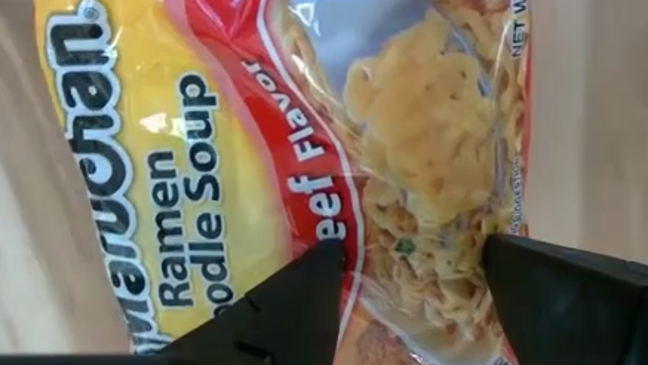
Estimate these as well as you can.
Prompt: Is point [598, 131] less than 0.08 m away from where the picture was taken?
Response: No.

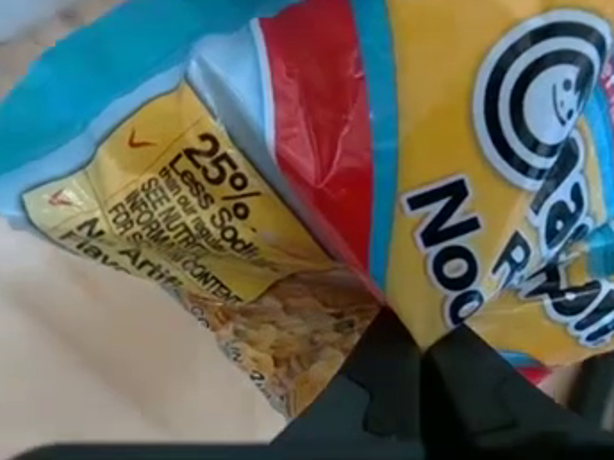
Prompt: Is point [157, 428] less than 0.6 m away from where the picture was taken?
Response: Yes.

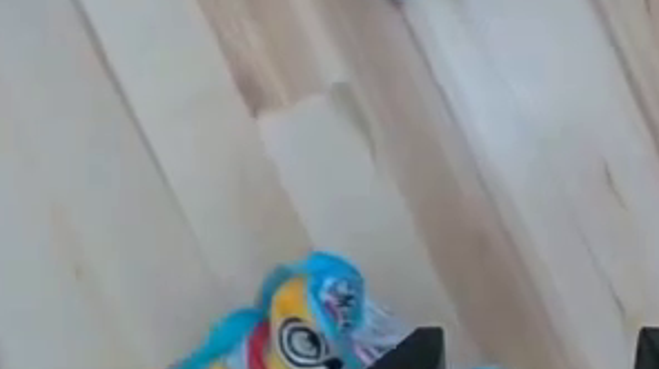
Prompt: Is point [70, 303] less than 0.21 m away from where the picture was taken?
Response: No.

